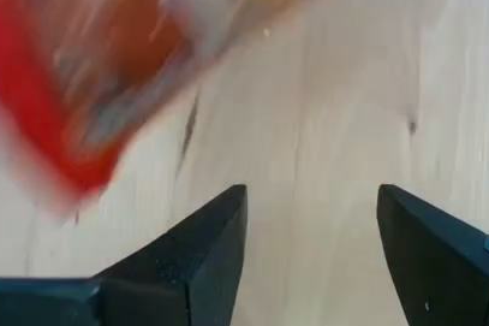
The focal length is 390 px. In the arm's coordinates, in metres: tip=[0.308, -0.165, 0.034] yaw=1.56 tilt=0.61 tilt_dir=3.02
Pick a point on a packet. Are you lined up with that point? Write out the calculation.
Packet: at (115, 43)
Spot straight below the gripper: (293, 208)
Gap right in the picture ~ -0.073 m
Gap up in the picture ~ 0.066 m
Picture right, in the arm's axes = (cos(yaw), sin(yaw)) = (cos(1.56), sin(1.56)) = (0.011, 1.000)
Picture up, in the arm's axes = (-sin(yaw), cos(yaw)) = (-1.000, 0.011)
Move = gap right * picture right + gap up * picture up = -0.073 * (0.011, 1.000) + 0.066 * (-1.000, 0.011) = (-0.067, -0.072) m
Goal = tip + move = (0.308, -0.165) + (-0.067, -0.072) = (0.241, -0.237) m
Length of the move = sqrt((-0.067)**2 + (-0.072)**2) = 0.098 m
Lined up (within 0.02 m)? 0.098 >= 0.02, so no
